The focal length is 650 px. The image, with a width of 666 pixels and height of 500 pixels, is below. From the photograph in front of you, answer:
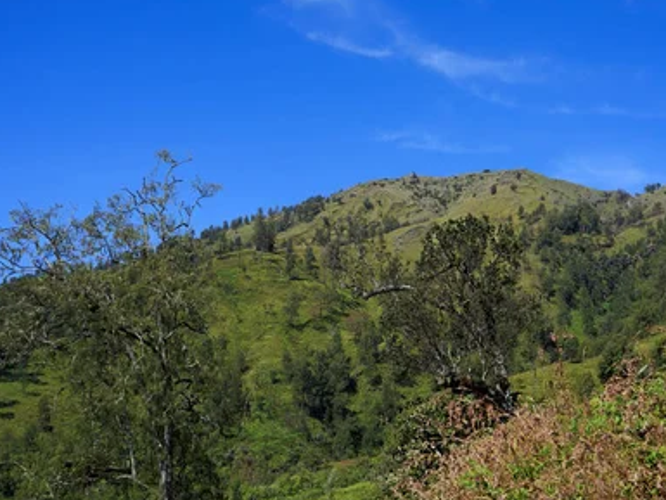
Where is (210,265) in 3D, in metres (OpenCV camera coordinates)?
(-4.03, 0.53, 21.92)

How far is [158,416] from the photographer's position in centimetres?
1957

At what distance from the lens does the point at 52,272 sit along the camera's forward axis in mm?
20345

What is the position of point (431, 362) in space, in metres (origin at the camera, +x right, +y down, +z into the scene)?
(3.51, 4.00, 22.99)

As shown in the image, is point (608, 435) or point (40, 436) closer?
point (608, 435)

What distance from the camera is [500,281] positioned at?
21.9m

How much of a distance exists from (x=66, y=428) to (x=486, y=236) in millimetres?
14867

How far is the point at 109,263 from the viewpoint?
21401 millimetres

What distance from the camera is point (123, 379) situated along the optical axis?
766 inches

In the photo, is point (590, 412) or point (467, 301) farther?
point (467, 301)

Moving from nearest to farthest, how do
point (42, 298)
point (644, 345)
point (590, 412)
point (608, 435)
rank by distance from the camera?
point (608, 435) < point (590, 412) < point (644, 345) < point (42, 298)

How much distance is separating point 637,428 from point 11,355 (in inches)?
772

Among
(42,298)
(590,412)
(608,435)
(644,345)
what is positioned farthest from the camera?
(42,298)

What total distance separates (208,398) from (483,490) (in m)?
17.1

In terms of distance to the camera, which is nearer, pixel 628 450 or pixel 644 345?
pixel 628 450

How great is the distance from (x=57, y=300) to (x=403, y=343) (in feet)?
37.4

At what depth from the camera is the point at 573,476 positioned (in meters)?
4.18

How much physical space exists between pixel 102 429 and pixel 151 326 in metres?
3.40

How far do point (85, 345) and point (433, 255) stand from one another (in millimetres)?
11434

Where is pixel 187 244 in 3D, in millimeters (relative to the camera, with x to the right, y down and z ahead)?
(-4627, -154, 21320)

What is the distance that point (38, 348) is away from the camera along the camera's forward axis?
20281 mm

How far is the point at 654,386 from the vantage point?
221 inches

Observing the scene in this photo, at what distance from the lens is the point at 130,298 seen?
19803 millimetres
